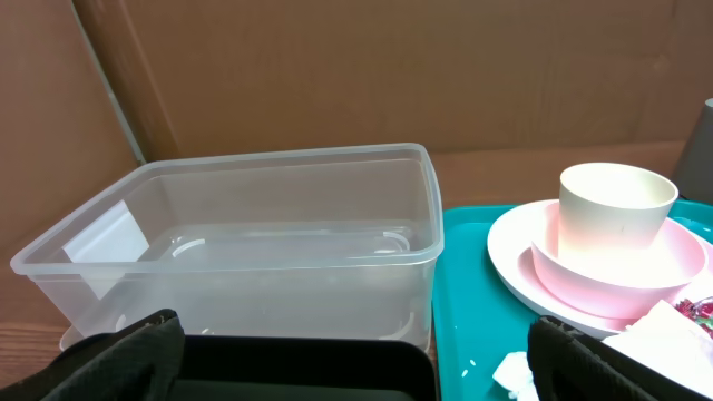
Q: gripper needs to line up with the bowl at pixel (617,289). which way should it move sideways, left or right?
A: right
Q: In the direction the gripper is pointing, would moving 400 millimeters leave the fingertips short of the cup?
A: no
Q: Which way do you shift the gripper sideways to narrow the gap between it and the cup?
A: right
